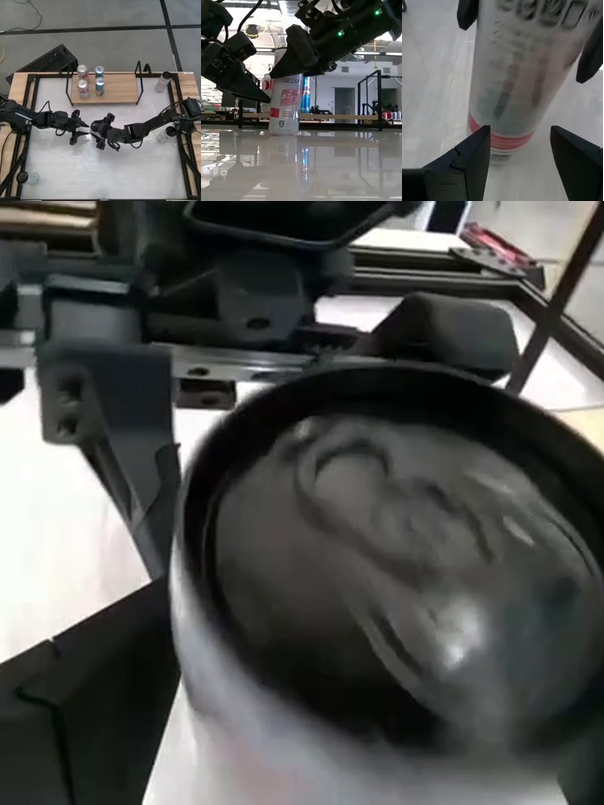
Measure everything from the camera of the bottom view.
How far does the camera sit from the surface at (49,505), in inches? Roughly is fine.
10 inches
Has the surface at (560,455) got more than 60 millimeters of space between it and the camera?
yes
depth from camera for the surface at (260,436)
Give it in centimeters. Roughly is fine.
9 centimeters
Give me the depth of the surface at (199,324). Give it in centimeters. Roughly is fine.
14 centimeters
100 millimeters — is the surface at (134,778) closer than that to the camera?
yes
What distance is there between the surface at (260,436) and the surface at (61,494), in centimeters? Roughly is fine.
20 centimeters
